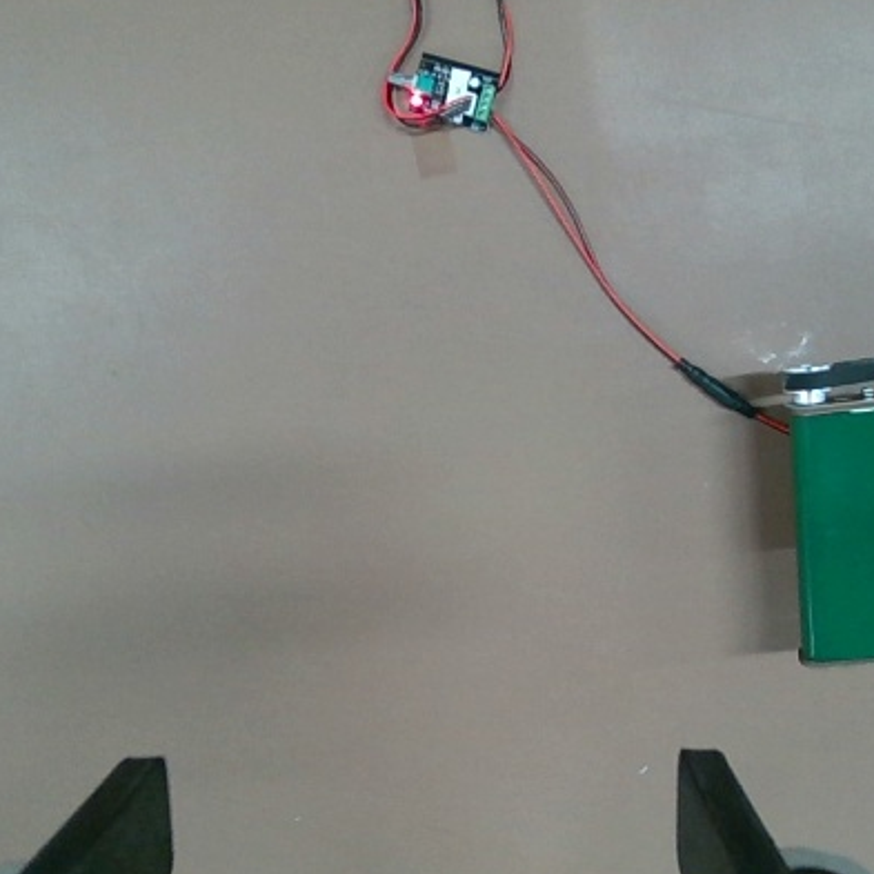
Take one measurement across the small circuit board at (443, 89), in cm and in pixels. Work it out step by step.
Physical size ≈ 5.1 cm
Edges: (412, 80), (493, 103)
Size in the image = sqrt((493 - 412)^2 + (103 - 80)^2) = 84 px
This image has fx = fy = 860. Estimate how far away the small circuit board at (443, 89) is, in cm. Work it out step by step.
Depth = focal length * physical size / size in the image = 860 * 5.1 / 84 = 52.2 cm
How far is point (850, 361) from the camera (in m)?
0.501
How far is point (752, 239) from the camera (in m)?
0.535
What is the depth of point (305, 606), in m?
0.587
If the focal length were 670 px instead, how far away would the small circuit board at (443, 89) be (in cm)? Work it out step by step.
Depth = focal length * physical size / size in the image = 670 * 5.1 / 84 = 40.7 cm
